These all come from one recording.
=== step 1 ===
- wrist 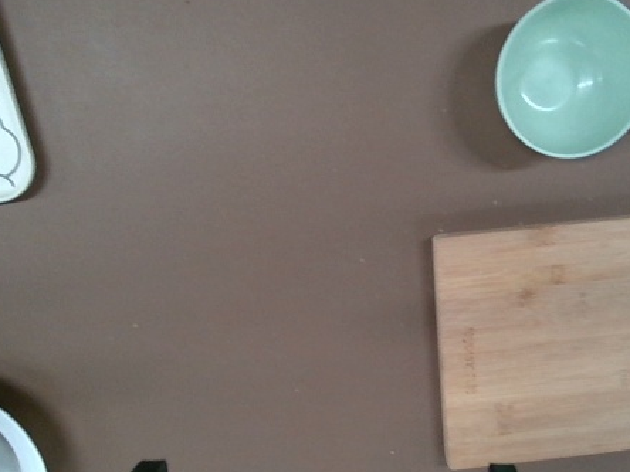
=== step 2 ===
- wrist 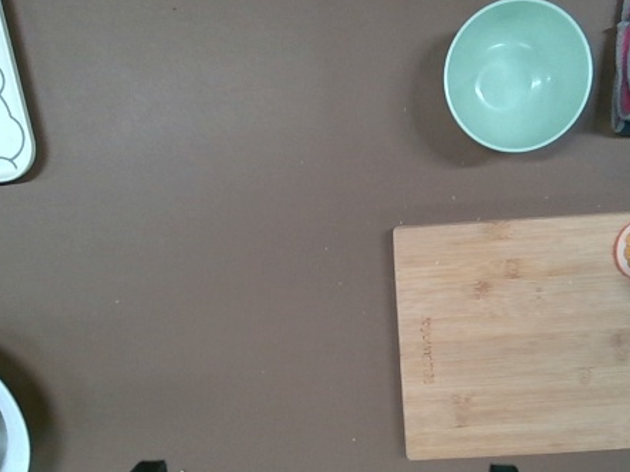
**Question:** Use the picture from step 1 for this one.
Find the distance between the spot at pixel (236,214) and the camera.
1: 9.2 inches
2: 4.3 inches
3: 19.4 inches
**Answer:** 3

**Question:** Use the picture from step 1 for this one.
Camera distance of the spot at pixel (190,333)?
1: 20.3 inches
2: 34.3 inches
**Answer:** 1

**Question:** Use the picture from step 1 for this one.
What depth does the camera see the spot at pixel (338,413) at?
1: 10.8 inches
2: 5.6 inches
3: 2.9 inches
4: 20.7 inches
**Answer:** 4

